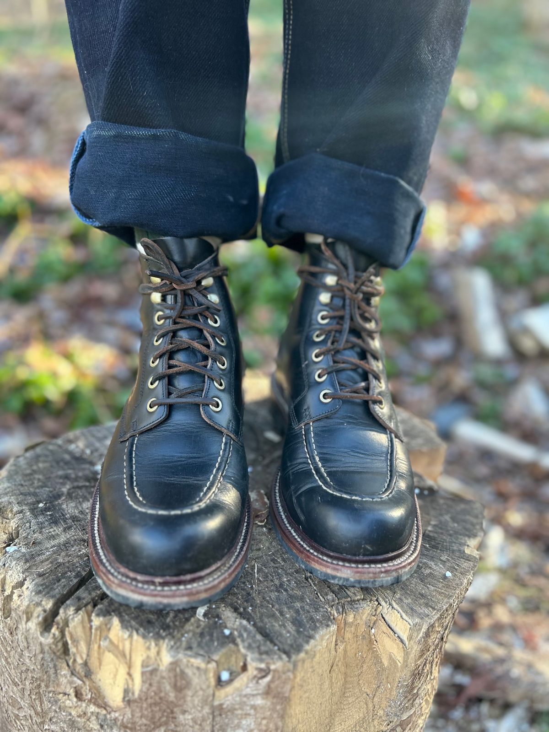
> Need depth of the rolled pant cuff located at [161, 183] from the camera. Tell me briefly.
Approximately 68.0 centimeters.
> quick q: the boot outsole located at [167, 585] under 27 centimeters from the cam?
No
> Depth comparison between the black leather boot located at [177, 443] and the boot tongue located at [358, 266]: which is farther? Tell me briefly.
The boot tongue, I'd say.
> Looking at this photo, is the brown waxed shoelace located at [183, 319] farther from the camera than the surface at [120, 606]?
Yes
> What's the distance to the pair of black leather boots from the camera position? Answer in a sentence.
I'd say 64.7 centimeters.
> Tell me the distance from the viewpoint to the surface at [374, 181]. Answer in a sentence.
That's 72.5 centimeters.
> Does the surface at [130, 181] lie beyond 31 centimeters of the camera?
Yes
